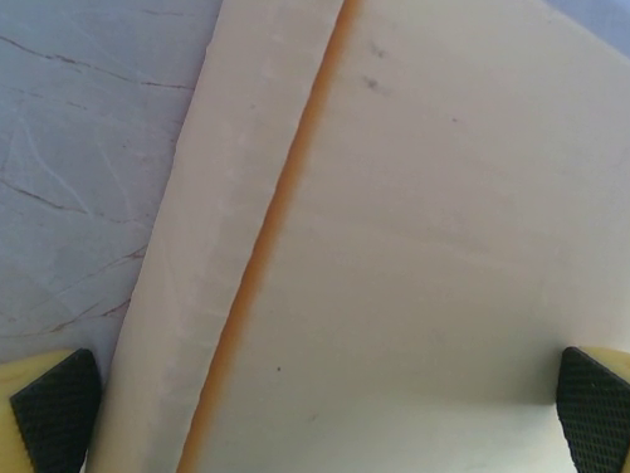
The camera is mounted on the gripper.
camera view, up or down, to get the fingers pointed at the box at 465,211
up

